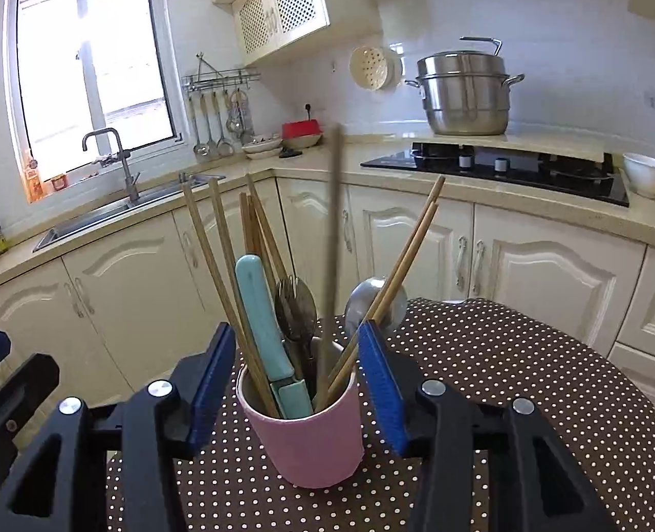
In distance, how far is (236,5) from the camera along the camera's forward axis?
4.205ft

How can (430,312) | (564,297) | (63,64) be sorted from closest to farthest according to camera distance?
1. (430,312)
2. (564,297)
3. (63,64)

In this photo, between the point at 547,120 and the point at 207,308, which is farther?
the point at 207,308

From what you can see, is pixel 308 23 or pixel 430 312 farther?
pixel 308 23

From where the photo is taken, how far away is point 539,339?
31.9 centimetres

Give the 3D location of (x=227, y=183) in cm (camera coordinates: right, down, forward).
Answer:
(-36.4, -30.3, 109.2)

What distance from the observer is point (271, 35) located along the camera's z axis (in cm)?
122.0

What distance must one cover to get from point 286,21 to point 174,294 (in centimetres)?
127.7

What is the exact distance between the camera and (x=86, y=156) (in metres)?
1.208

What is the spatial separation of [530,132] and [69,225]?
1.824 metres

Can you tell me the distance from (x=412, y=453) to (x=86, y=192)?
5.470 feet

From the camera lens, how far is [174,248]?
1.023 m

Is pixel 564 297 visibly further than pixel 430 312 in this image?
Yes

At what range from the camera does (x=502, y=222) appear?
0.594m

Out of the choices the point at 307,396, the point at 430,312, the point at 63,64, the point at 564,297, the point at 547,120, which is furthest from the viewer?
the point at 63,64

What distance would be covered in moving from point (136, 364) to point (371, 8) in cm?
179.7

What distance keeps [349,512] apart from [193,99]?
175.7cm

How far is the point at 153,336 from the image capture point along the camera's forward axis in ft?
3.451

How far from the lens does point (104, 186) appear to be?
1.225 meters

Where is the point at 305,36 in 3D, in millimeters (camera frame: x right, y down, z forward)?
(-72, -979, 1093)

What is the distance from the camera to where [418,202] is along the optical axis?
751 millimetres

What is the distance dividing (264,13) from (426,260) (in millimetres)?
1398

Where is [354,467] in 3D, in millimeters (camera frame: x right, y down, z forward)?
(26, 169, 226)
